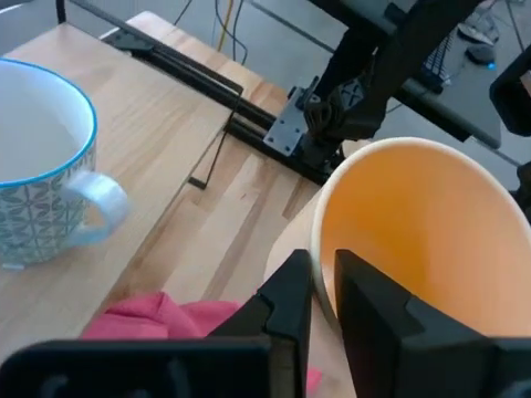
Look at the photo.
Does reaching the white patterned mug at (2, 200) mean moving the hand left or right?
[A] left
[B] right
[A] left
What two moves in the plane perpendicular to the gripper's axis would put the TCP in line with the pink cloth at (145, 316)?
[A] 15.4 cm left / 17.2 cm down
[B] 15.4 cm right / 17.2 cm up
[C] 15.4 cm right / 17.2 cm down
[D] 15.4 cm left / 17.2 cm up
[A] 15.4 cm left / 17.2 cm down
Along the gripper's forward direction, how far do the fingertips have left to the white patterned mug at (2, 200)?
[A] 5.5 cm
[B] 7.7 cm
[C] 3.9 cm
[A] 5.5 cm
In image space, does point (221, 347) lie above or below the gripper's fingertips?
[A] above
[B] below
[B] below
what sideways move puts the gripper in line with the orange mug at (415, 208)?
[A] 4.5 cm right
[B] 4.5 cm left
[A] 4.5 cm right
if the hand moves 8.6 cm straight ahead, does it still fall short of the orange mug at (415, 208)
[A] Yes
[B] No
[B] No
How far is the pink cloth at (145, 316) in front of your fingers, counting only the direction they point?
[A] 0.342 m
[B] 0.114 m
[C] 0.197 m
[C] 0.197 m
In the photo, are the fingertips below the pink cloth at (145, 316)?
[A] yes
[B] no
[B] no
